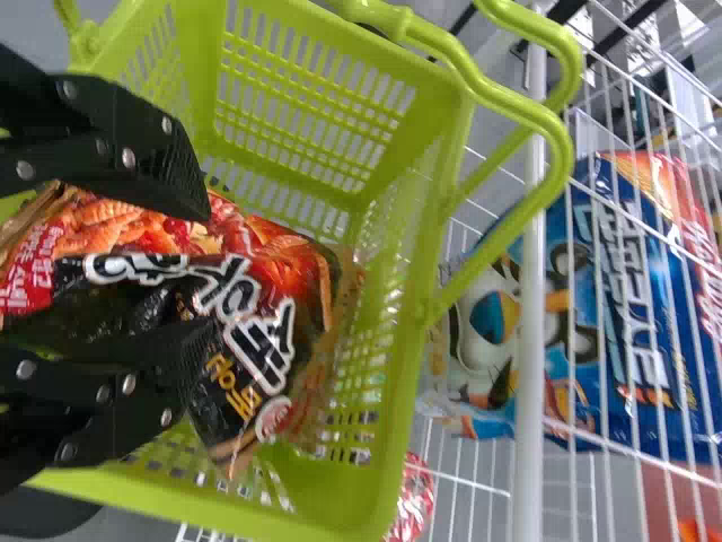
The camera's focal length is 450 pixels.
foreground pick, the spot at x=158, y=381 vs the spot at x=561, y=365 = the spot at x=158, y=381
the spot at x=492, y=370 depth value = 411 millimetres
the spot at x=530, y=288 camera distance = 239 millimetres
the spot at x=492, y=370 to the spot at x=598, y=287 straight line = 118 millimetres
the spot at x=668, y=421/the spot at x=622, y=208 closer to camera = the spot at x=668, y=421
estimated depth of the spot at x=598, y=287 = 373 millimetres
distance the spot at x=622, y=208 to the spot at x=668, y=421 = 177 millimetres
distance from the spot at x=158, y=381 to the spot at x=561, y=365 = 329 millimetres
